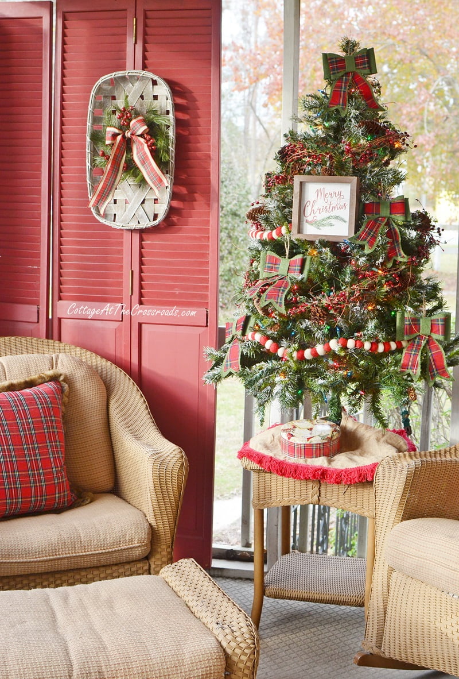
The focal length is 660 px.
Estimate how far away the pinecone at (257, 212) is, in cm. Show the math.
Endpoints: (247, 220), (263, 205)
True size ≈ 7.3 cm
Apparent size = sqrt((263 - 247)^2 + (220 - 205)^2) = 22 px
Distance = focal length * true size / apparent size = 660 * 7.3 / 22 = 219.0 cm
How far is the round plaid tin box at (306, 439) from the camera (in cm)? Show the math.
Endpoints: (280, 439), (339, 439)
True size ≈ 18.8 cm
Apparent size = 339 - 280 = 59 px
Distance = focal length * true size / apparent size = 660 * 18.8 / 59 = 210.3 cm
